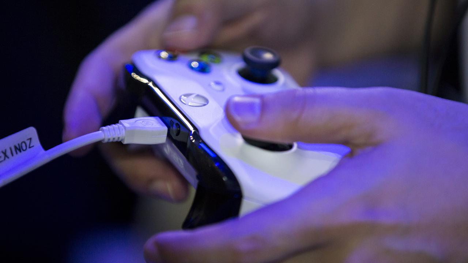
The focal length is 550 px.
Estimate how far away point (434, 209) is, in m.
0.260
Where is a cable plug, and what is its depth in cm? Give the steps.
Location: (136, 131)
Edges: (99, 130), (167, 130)
Size in the image = 167 - 99 = 68 px
Real size ≈ 3.6 cm
Distance = focal length · real size / size in the image = 550 · 3.6 / 68 = 29.1 cm
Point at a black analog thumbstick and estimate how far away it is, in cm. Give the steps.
Location: (260, 64)
Edges: (257, 46), (261, 83)
Size in the image = √((261 - 257)² + (83 - 46)²) = 37 px
Real size ≈ 2.4 cm
Distance = focal length · real size / size in the image = 550 · 2.4 / 37 = 35.7 cm
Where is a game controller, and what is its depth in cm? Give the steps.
Location: (215, 138)
Edges: (149, 50), (284, 196)
Size in the image = √((284 - 149)² + (196 - 50)²) = 199 px
Real size ≈ 10.5 cm
Distance = focal length · real size / size in the image = 550 · 10.5 / 199 = 29.0 cm
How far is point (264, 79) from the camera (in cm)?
35.0
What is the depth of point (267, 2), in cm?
44.0
